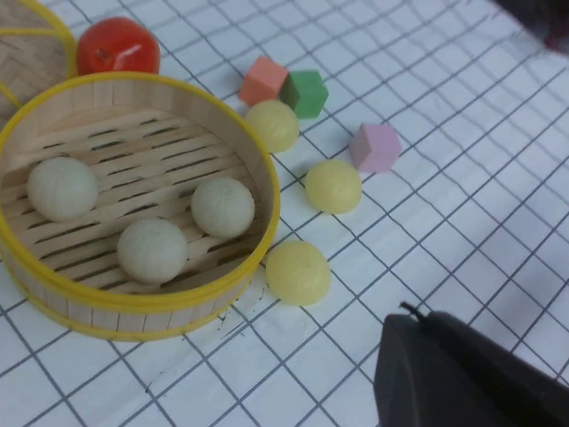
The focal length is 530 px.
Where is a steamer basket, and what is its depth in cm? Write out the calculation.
Pixel: (160, 138)
Endpoints: (133, 72), (133, 340)
Size in pixels = 340 − 72 = 268 px
Real size ≈ 22.2 cm
Distance = focal length × real size / size in pixels = 530 × 22.2 / 268 = 43.9 cm
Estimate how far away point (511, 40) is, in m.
0.699
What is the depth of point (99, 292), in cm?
34.7
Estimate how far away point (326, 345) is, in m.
0.426
